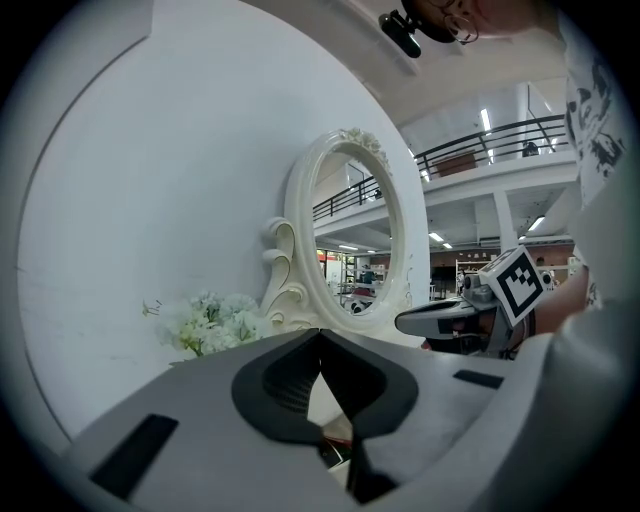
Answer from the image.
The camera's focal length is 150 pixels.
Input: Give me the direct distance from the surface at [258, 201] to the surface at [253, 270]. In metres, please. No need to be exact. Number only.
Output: 0.15
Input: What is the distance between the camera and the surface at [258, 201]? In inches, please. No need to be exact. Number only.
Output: 12
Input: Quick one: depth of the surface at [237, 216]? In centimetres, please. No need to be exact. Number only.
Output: 28
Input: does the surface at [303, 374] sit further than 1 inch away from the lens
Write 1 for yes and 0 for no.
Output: 1
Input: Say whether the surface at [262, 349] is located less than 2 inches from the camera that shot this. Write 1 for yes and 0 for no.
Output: 0
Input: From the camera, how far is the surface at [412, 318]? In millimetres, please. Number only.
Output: 167
